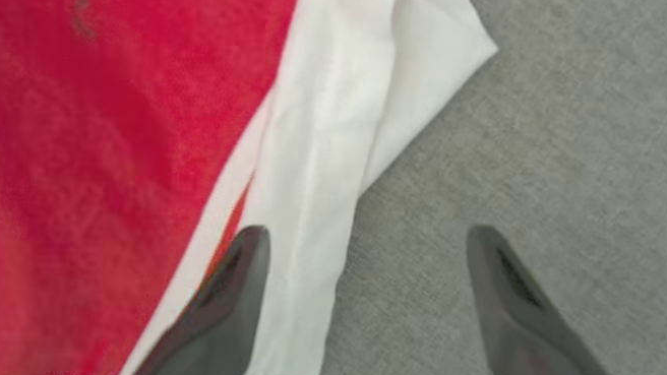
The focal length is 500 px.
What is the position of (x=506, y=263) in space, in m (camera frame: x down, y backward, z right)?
(0.014, -0.089, 0.032)

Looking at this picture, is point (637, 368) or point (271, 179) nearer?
point (271, 179)

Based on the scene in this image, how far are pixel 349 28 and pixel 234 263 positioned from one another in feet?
0.23

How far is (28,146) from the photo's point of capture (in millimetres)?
149

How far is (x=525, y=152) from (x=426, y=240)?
0.04m

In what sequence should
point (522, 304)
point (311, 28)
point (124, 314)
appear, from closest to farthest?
point (522, 304) < point (311, 28) < point (124, 314)

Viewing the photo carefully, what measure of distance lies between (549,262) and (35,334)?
16.6 centimetres

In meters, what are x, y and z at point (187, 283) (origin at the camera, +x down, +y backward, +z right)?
(0.029, -0.151, -0.044)

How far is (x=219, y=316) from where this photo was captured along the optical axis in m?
0.08

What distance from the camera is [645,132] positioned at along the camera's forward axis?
0.16m

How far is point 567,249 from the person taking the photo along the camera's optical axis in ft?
0.52

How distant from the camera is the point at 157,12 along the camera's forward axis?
0.487 feet

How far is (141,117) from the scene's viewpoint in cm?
15.2

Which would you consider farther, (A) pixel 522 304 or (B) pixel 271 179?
(B) pixel 271 179

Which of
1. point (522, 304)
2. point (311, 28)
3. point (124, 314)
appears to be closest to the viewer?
point (522, 304)

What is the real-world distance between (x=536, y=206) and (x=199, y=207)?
4.18 inches

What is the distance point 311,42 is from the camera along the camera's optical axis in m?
0.13

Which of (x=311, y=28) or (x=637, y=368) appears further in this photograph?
(x=637, y=368)

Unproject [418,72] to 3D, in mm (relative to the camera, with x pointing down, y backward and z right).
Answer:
(-33, -144, 25)

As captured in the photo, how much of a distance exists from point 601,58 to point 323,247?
107 mm

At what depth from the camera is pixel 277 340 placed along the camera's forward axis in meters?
0.14

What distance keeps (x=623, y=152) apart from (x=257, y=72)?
120 mm

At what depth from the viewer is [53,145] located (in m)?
0.15
